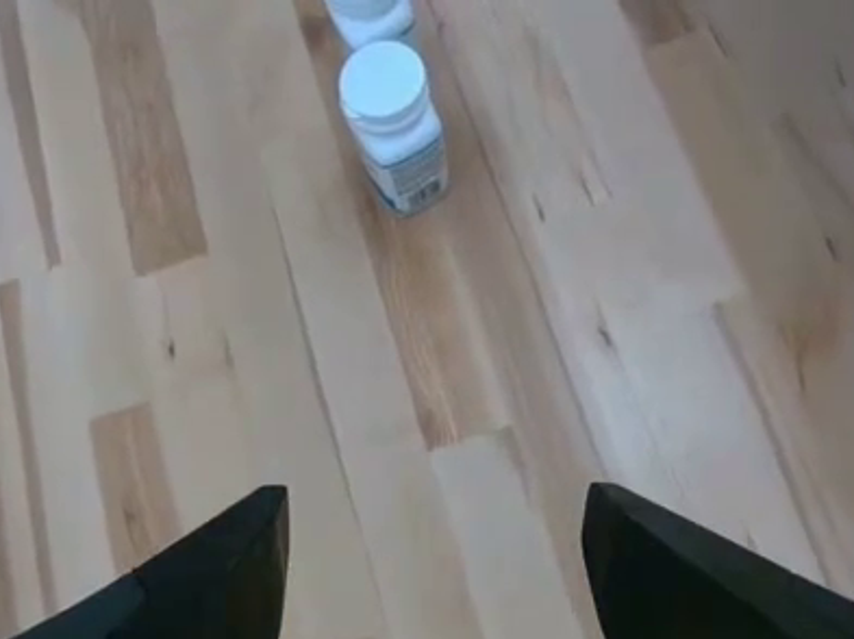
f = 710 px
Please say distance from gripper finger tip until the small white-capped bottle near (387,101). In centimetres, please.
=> About 25.8 centimetres straight-line.
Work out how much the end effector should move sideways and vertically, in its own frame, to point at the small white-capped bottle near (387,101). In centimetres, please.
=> It's 0.3 centimetres left and 7.0 centimetres up in the gripper's frame.
